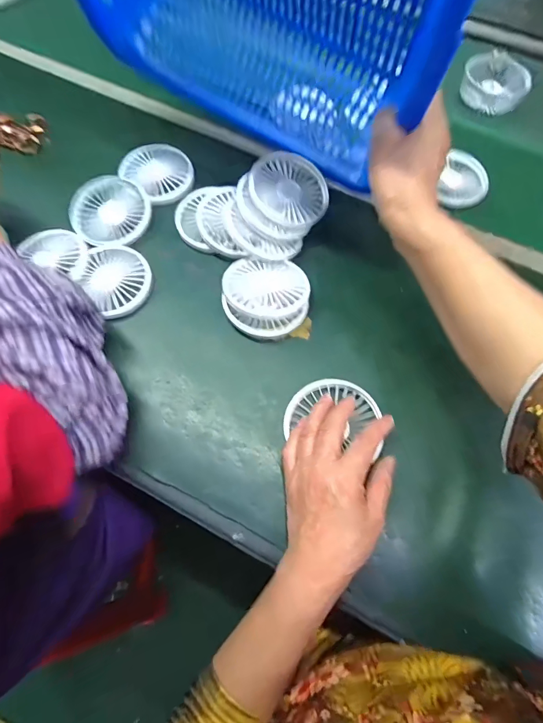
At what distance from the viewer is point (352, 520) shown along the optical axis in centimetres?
27.7

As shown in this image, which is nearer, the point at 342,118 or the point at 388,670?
the point at 388,670

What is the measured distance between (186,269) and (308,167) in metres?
0.179

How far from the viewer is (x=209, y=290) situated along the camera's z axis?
0.404 meters

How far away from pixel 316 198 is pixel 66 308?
28.2cm

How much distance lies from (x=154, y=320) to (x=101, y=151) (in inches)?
11.26

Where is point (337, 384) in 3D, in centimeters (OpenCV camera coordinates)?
(6.4, 2.2, 36.4)

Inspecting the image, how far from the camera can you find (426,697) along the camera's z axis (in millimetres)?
237

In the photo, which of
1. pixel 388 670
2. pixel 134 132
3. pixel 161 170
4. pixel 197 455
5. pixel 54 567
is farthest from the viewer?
pixel 134 132

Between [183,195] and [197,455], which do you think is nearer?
[197,455]

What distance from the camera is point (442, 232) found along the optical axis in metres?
0.285

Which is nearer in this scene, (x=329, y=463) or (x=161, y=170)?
(x=329, y=463)

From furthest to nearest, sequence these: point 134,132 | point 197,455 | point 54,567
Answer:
point 134,132, point 54,567, point 197,455

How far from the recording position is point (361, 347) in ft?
1.266

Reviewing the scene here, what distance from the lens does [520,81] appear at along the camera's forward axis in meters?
0.523

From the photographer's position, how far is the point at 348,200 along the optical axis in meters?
0.458

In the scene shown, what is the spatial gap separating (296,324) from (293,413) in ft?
0.312

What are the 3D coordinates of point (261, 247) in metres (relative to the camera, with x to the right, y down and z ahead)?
(-0.010, -0.122, 0.399)

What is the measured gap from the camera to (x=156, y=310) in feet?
1.292

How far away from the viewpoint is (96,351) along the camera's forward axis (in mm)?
308

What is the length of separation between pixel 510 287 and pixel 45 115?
601mm

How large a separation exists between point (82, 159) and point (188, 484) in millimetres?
450

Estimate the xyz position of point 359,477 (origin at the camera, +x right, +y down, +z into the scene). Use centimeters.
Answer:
(6.9, 9.1, 29.0)
